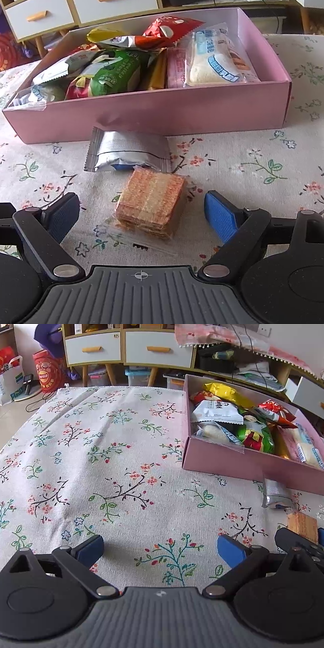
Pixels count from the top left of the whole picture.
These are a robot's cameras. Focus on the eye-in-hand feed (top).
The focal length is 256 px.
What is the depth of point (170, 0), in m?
0.915
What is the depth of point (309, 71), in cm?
23.6
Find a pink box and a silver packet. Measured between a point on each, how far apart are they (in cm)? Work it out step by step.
Pink box: pixel (152, 111), depth ~ 19.5 cm
Silver packet: pixel (128, 150), depth ~ 19.0 cm
Gap in the image plane ~ 3.5 cm
Depth gap = 19.5 - 19.0 = 0.5 cm
Total distance = sqrt(gap in the image plane**2 + depth gap**2) = sqrt(3.5**2 + 0.5**2) = 3.5 cm
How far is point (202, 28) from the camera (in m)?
0.324
